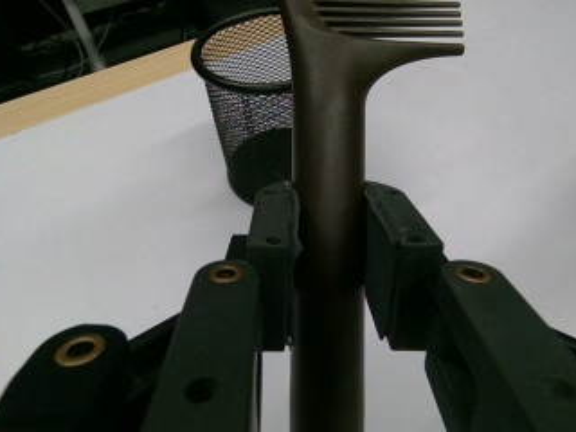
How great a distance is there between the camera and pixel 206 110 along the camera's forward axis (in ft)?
1.138

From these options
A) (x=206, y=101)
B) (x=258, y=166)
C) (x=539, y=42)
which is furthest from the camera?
(x=539, y=42)

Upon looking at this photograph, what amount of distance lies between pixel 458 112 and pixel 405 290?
295 millimetres

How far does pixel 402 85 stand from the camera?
349 mm

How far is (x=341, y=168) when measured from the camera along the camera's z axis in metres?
0.086

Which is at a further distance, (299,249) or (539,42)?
(539,42)

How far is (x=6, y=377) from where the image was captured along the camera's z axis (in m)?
0.210

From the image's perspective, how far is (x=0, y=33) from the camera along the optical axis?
1349mm

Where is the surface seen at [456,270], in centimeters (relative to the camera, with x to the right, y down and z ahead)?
(2.9, 0.9, 6.6)

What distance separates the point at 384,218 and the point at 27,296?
0.244 metres

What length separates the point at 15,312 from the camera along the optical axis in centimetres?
23.4

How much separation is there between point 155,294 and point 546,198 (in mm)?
261

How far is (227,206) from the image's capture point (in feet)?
0.902

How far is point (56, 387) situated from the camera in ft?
0.162

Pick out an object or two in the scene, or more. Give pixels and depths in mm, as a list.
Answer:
- comb [328, 162]: 86 mm
- cup [249, 108]: 207 mm

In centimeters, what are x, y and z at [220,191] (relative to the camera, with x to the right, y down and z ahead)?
(-4.8, -1.8, 28.4)

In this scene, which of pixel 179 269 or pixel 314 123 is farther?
pixel 179 269

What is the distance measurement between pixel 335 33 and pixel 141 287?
0.199 m
